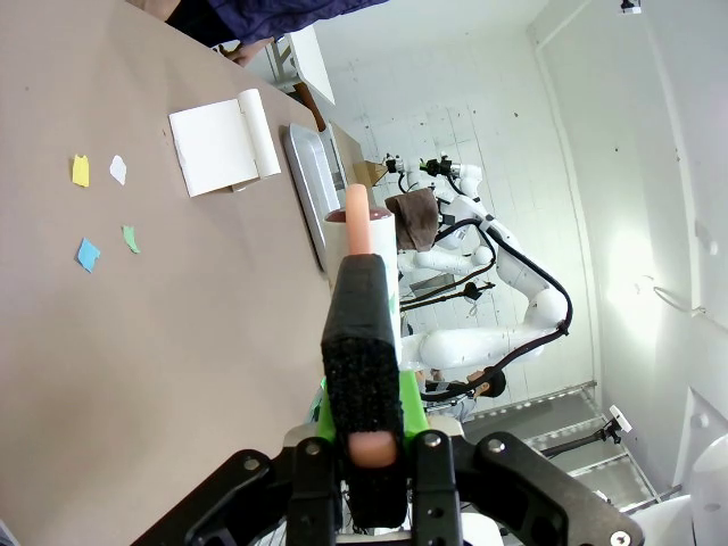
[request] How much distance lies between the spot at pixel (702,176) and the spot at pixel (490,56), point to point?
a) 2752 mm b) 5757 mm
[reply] a
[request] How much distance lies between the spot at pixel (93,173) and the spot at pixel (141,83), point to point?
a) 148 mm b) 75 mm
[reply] a
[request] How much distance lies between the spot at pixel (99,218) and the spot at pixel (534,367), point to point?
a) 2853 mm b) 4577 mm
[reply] b
